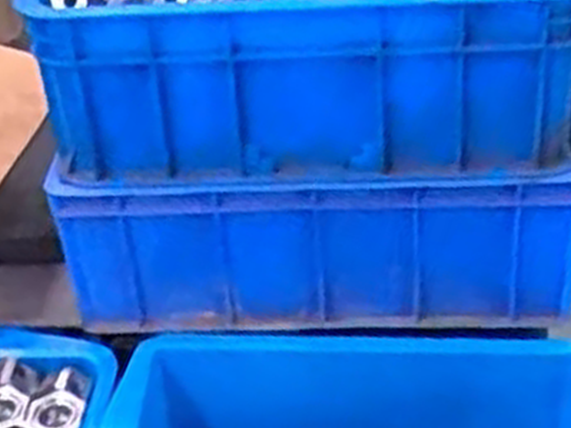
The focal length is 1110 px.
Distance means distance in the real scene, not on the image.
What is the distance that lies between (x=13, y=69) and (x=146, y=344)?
1.165ft

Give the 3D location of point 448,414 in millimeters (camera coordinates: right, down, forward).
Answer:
(131, 161, 917)

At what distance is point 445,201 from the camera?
83.7 centimetres

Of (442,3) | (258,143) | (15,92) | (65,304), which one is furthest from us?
(15,92)

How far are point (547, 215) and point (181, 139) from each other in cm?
27.7

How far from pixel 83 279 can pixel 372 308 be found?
234 millimetres

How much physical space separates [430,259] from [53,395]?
316mm

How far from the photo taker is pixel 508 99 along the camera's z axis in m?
0.781

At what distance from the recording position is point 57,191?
84.4 cm

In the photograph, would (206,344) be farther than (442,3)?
Yes

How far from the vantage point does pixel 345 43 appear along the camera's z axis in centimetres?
76.7

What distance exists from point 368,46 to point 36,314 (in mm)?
387

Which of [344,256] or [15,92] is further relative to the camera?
[15,92]

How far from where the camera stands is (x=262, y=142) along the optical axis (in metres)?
0.831

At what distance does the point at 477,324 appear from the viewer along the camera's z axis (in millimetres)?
897

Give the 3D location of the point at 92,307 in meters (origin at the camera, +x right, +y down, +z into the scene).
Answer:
(-0.159, 0.076, 0.916)

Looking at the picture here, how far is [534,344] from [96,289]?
35.0 centimetres

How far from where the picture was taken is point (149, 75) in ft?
2.579

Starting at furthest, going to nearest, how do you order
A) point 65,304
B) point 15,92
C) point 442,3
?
point 15,92 → point 65,304 → point 442,3

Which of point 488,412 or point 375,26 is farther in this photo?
point 488,412

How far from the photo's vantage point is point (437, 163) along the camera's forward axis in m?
0.824

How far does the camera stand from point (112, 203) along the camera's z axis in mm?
837

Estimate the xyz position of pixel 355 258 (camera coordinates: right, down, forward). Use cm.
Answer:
(5.4, 3.4, 87.2)
